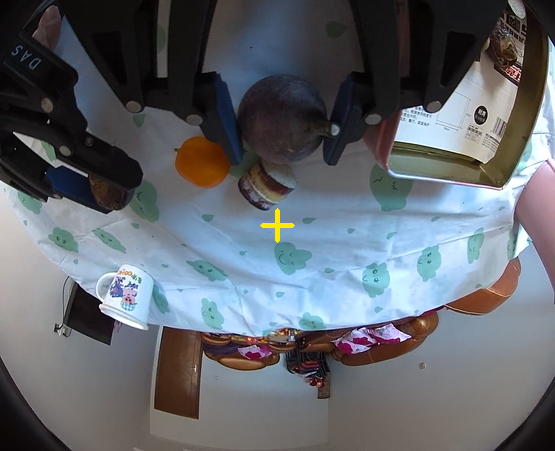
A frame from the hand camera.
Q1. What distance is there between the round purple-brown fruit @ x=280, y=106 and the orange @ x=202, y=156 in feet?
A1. 0.2

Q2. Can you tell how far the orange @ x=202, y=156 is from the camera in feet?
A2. 0.4

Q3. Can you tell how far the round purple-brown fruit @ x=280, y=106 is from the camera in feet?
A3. 0.3

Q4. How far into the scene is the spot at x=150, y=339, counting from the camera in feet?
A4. 9.3

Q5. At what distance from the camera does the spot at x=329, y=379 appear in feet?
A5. 10.9

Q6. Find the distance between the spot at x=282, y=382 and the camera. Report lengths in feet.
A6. 10.5

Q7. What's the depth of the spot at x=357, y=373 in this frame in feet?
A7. 8.9

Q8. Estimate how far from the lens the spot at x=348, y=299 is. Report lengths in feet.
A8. 1.0

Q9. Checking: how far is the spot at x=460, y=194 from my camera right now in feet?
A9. 0.6

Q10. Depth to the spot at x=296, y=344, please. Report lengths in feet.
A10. 10.2

